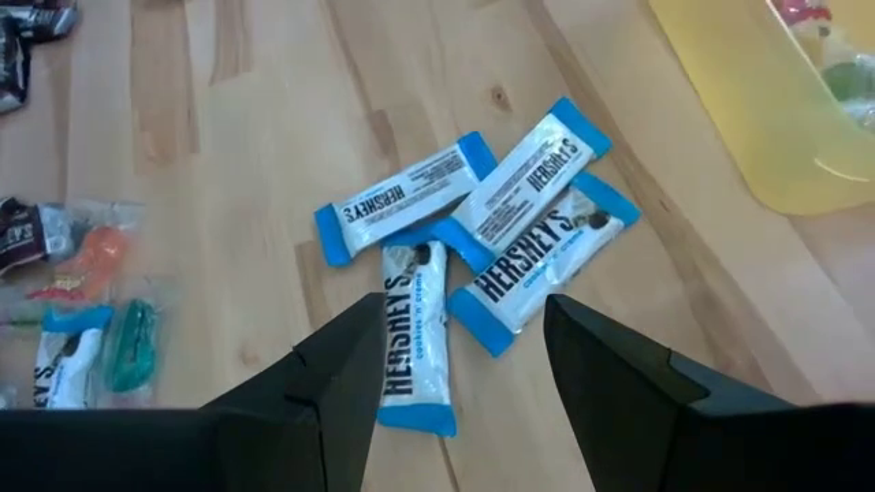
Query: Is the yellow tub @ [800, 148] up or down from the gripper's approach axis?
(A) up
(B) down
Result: A
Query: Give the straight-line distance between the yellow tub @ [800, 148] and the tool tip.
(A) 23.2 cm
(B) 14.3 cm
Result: B
